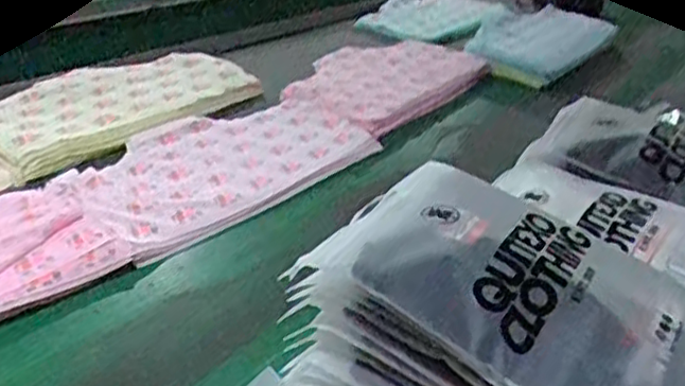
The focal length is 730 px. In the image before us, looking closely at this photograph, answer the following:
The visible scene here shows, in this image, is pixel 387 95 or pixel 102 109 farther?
pixel 387 95

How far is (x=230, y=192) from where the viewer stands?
3.535 ft

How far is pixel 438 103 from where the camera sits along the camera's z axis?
1.436m

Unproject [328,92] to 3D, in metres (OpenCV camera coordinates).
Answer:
(-0.027, -0.191, 1.399)

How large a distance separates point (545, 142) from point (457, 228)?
1.361ft

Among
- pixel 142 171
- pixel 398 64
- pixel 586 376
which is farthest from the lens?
pixel 398 64

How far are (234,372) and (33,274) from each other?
0.299 m

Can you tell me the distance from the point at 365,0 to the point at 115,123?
113.3 centimetres

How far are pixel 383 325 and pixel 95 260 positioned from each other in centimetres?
43.3

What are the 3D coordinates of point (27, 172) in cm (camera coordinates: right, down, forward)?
(-46.5, -3.1, 108.0)

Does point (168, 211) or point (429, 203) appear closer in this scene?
point (429, 203)

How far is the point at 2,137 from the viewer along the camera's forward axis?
1.140m

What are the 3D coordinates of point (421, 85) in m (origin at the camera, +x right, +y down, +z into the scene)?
(0.158, -0.216, 1.468)

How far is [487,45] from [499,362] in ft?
4.686

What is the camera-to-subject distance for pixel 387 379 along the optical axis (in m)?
0.646

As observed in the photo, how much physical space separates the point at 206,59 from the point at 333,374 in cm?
99.0

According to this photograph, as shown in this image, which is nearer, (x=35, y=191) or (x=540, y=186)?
(x=540, y=186)

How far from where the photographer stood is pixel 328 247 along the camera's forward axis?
646 millimetres

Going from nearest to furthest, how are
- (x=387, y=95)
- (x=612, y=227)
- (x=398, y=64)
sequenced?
(x=612, y=227), (x=387, y=95), (x=398, y=64)

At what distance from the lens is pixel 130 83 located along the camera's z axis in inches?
54.47

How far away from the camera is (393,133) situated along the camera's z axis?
1329 mm

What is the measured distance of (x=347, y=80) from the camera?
1488 mm

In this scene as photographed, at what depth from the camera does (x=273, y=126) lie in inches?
50.98
